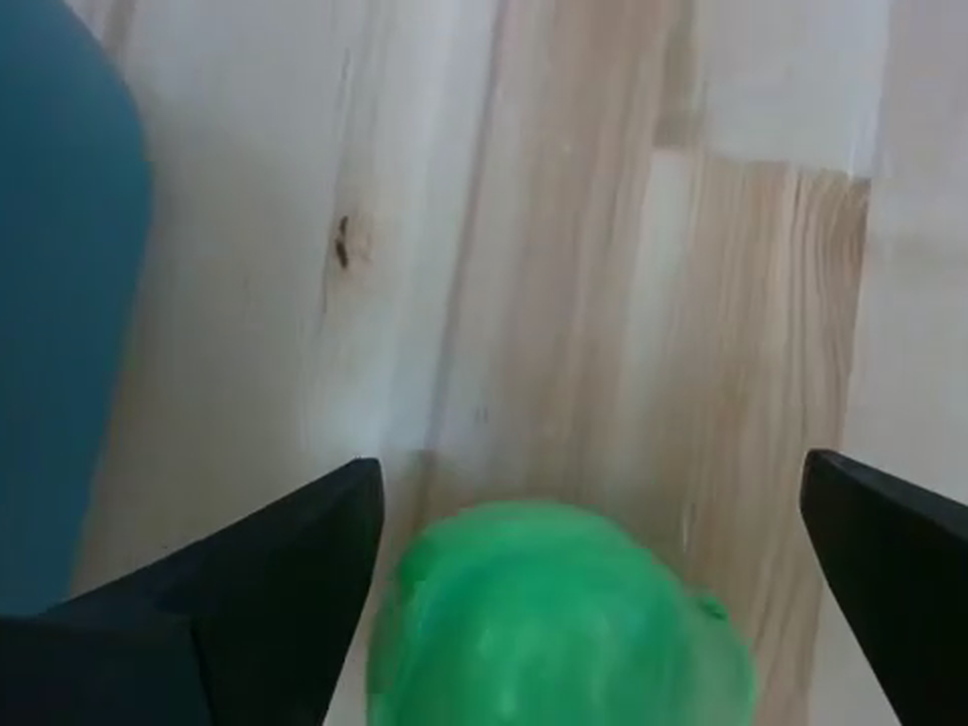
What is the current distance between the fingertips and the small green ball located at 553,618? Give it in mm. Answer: 22 mm.
